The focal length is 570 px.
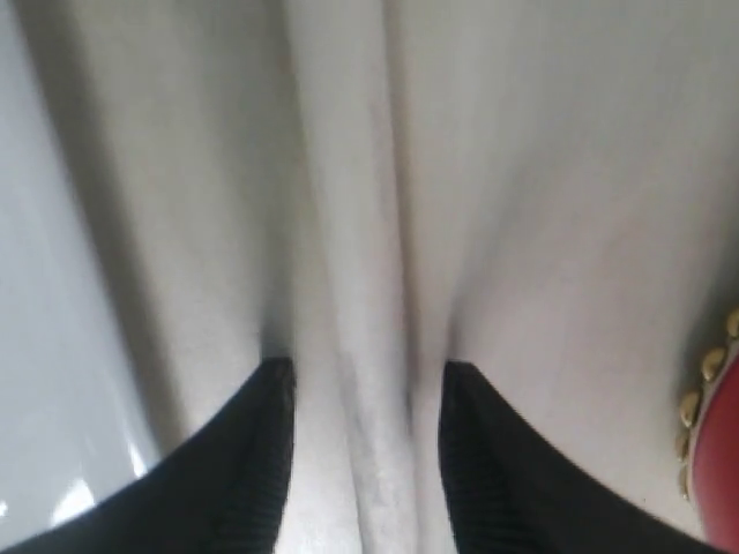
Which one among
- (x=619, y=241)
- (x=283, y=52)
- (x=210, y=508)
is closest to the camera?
(x=210, y=508)

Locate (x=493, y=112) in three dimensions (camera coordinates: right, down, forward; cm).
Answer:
(2.2, -2.4, 9.8)

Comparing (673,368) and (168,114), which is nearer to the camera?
(168,114)

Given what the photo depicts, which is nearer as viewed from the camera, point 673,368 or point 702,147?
point 702,147

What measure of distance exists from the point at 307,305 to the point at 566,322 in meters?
0.056

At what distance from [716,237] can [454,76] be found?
6.8 centimetres

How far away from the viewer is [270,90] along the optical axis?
9.0 cm

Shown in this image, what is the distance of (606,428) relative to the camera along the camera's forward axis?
0.141 metres

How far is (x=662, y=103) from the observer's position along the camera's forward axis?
0.102 m

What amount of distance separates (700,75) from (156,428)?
12.3 centimetres

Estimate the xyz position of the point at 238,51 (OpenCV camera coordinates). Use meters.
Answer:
(-0.020, -0.030, 0.087)

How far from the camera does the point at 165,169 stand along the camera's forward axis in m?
0.093

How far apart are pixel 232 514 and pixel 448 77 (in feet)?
0.235

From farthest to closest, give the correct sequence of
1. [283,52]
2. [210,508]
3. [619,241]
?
1. [619,241]
2. [283,52]
3. [210,508]

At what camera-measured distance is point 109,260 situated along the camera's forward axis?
3.92 inches

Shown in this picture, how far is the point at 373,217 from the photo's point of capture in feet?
0.340

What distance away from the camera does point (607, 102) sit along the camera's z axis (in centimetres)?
10.0

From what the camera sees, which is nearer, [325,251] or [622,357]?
[325,251]

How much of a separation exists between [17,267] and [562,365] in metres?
0.110

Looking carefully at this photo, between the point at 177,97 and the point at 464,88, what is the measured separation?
46 millimetres

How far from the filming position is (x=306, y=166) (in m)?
0.097

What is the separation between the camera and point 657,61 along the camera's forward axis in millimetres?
98

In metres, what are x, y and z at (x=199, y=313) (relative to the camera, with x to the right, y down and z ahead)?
(-0.032, 0.012, 0.107)
